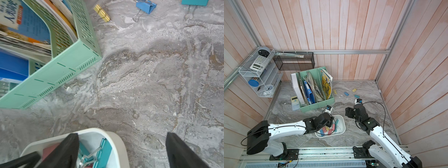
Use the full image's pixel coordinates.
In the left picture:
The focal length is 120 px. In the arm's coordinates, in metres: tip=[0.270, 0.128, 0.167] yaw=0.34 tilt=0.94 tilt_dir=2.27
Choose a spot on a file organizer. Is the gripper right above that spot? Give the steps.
File organizer: pixel (62, 68)
Going straight down, the gripper lands at: (159, 131)
Error right in the image: about -0.220 m
Error up in the image: about 0.133 m
Image right, in the arm's axes = (cos(yaw), sin(yaw)) = (cos(0.34), sin(0.34)) = (0.943, 0.333)
Image up, in the arm's axes = (-sin(yaw), cos(yaw)) = (-0.333, 0.943)
Move = error right * image right + error up * image up = -0.220 * (0.943, 0.333) + 0.133 * (-0.333, 0.943) = (-0.252, 0.052) m
Target = tip + move = (0.270, 0.128) + (-0.252, 0.052) = (0.018, 0.180) m
Distance to move = sqrt((-0.252)^2 + 0.052^2) = 0.257 m
Lined up (within 0.02 m)? 0.257 >= 0.02, so no
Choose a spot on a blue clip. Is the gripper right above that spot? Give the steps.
Blue clip: pixel (146, 6)
Going straight down, the gripper lands at: (159, 131)
Error right in the image: about -0.002 m
Error up in the image: about 0.273 m
Image right, in the arm's axes = (cos(yaw), sin(yaw)) = (cos(0.34), sin(0.34)) = (0.943, 0.333)
Image up, in the arm's axes = (-sin(yaw), cos(yaw)) = (-0.333, 0.943)
Move = error right * image right + error up * image up = -0.002 * (0.943, 0.333) + 0.273 * (-0.333, 0.943) = (-0.093, 0.257) m
Target = tip + move = (0.270, 0.128) + (-0.093, 0.257) = (0.177, 0.385) m
Distance to move = sqrt((-0.093)^2 + 0.257^2) = 0.273 m
Lined up (within 0.02 m)? 0.273 >= 0.02, so no
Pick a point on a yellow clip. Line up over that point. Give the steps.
Yellow clip: pixel (101, 12)
Going straight down, the gripper lands at: (159, 131)
Error right in the image: about -0.122 m
Error up in the image: about 0.281 m
Image right, in the arm's axes = (cos(yaw), sin(yaw)) = (cos(0.34), sin(0.34)) = (0.943, 0.333)
Image up, in the arm's axes = (-sin(yaw), cos(yaw)) = (-0.333, 0.943)
Move = error right * image right + error up * image up = -0.122 * (0.943, 0.333) + 0.281 * (-0.333, 0.943) = (-0.209, 0.224) m
Target = tip + move = (0.270, 0.128) + (-0.209, 0.224) = (0.061, 0.352) m
Distance to move = sqrt((-0.209)^2 + 0.224^2) = 0.306 m
Lined up before the move (within 0.02 m)? 0.306 >= 0.02, so no
